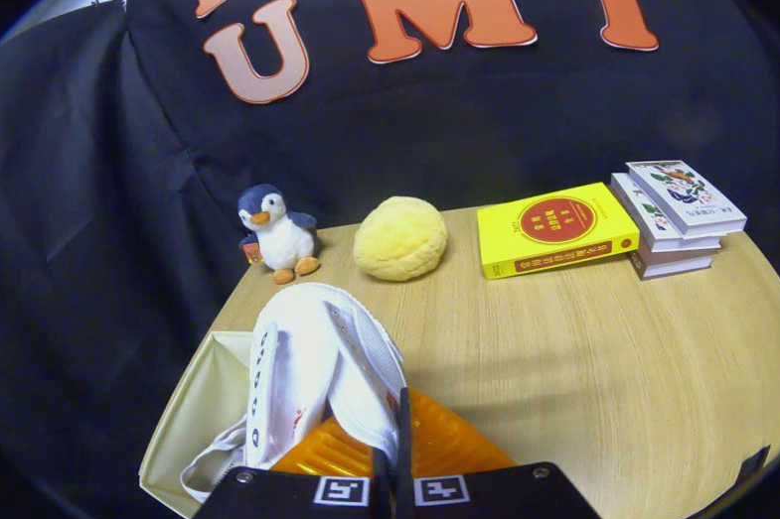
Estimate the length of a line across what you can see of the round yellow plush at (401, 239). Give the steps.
Physical span ≈ 15.9 cm
Endpoints: (354, 239), (447, 239)
Apparent span = 447 - 354 = 93 px
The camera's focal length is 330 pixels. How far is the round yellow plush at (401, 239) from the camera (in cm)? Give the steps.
Distance = focal length * physical span / apparent span = 330 * 15.9 / 93 = 56.4 cm
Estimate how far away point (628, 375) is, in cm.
30.9
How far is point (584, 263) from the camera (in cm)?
48.1
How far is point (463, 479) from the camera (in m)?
0.065
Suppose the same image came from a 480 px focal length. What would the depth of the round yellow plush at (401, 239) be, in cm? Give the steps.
Distance = focal length * physical span / apparent span = 480 * 15.9 / 93 = 82.1 cm
